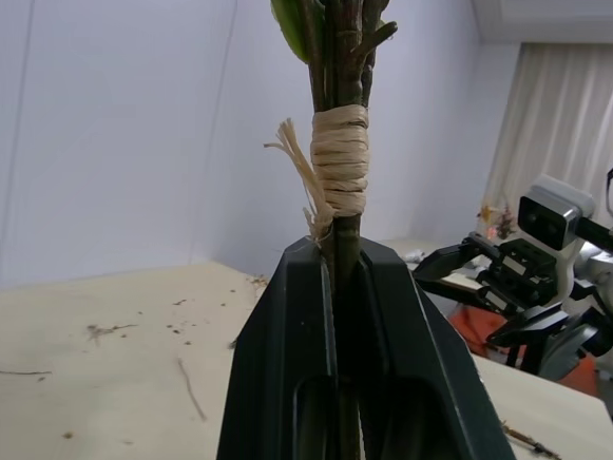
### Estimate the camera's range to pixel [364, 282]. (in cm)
7.3 centimeters, roughly.

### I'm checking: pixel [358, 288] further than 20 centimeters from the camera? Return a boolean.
False

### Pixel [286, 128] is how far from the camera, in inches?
Maybe 3.8 inches.

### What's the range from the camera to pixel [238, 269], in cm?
That's 95.5 centimeters.

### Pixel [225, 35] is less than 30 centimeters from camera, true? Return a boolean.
False

